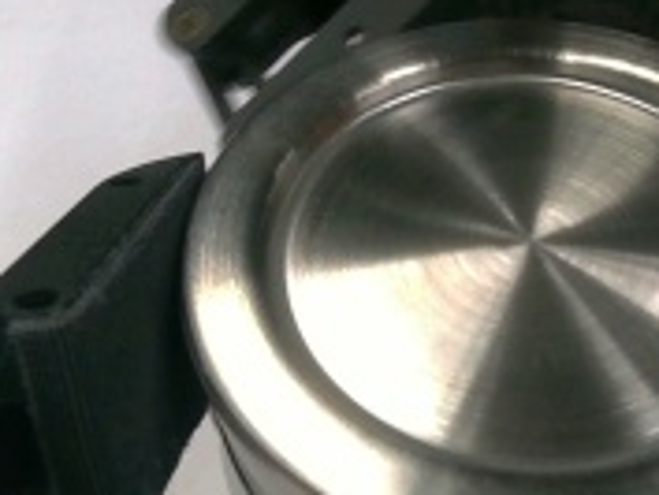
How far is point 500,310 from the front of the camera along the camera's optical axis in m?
0.080

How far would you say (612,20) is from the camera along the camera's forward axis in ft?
0.390

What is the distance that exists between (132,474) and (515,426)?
0.131 feet

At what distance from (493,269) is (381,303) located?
0.040 feet

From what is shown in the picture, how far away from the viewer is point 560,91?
0.303 ft

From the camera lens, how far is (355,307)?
0.083 m

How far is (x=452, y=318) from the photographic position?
0.264 feet

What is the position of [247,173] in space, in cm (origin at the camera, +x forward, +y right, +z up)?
(9.4, -0.9, 0.8)

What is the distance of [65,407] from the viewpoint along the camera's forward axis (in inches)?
3.01

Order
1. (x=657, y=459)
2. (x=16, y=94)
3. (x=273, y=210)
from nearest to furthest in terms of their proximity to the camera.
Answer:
(x=657, y=459)
(x=273, y=210)
(x=16, y=94)

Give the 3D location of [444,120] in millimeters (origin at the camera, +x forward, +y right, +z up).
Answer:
(94, 14, 15)

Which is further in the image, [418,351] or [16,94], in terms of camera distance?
[16,94]

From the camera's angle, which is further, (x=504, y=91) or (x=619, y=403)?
(x=504, y=91)

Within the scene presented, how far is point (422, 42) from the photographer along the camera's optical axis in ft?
0.327

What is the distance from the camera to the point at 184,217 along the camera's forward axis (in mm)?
96

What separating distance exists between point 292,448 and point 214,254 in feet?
0.079

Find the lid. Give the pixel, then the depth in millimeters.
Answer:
(537,299), 80 millimeters
